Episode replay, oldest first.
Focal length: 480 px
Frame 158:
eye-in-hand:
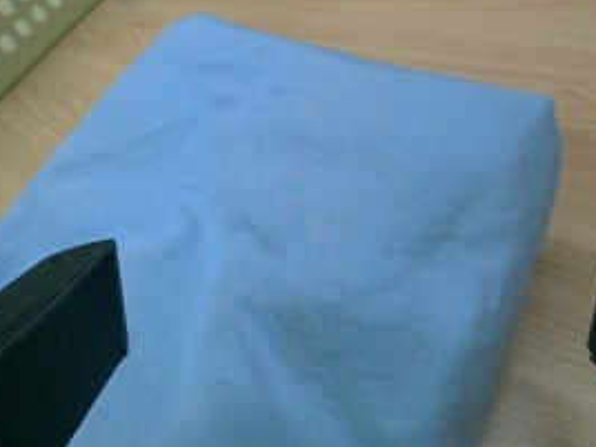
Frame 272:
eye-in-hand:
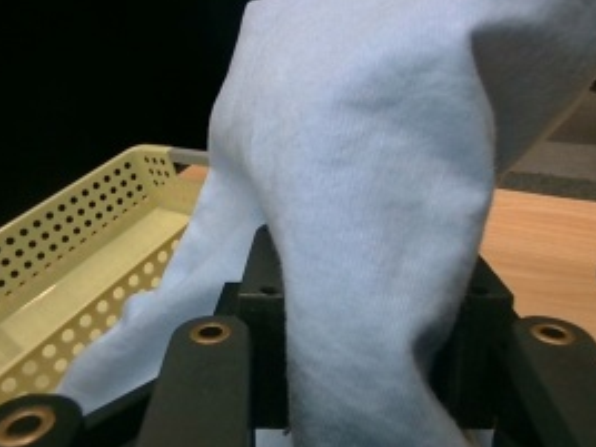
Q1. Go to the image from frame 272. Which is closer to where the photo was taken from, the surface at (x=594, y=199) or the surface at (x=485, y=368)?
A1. The surface at (x=485, y=368)

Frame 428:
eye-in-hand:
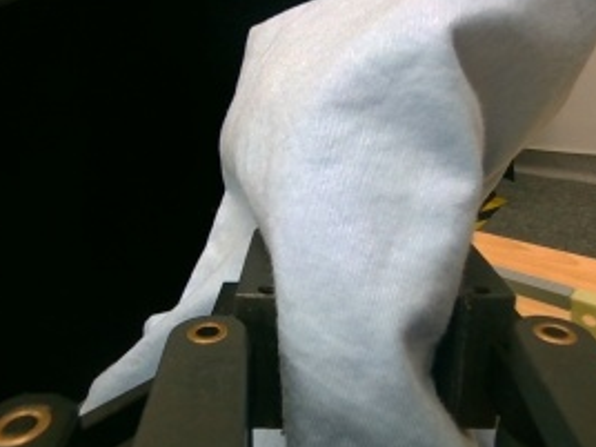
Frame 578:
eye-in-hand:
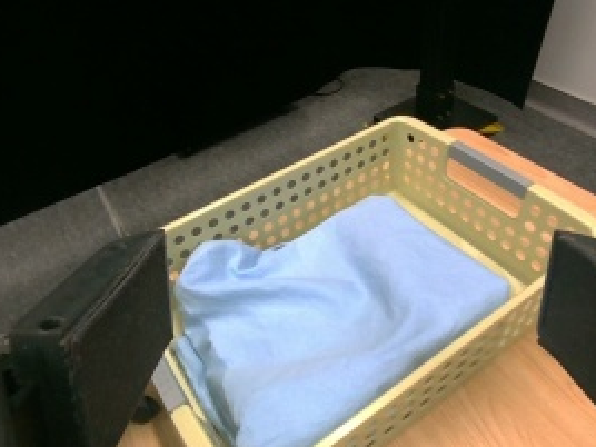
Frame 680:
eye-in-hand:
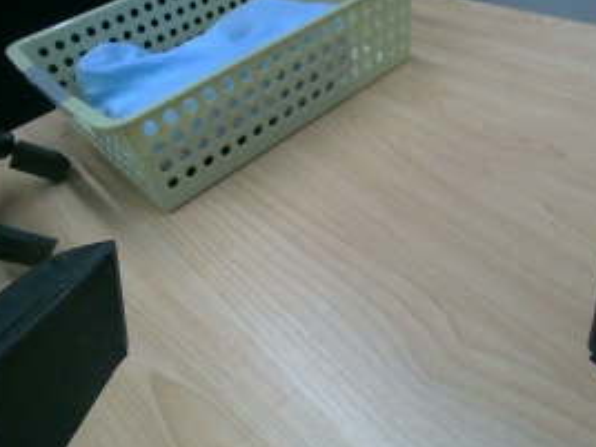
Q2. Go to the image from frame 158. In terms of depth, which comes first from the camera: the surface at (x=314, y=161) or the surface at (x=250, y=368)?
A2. The surface at (x=250, y=368)

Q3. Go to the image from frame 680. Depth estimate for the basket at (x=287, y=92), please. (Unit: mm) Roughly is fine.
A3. ~361 mm

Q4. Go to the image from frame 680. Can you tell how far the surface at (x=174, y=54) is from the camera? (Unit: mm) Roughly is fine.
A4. ~412 mm

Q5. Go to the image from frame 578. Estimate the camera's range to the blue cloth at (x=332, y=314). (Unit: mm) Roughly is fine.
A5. ~337 mm

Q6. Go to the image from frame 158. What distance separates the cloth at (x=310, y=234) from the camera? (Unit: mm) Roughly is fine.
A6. ~128 mm

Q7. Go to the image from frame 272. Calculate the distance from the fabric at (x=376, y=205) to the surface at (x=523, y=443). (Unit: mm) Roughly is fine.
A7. ~40 mm

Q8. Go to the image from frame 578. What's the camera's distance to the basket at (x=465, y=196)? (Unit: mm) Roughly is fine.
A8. ~412 mm

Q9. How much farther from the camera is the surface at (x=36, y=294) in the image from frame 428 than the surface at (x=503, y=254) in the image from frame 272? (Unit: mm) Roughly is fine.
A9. 726 mm

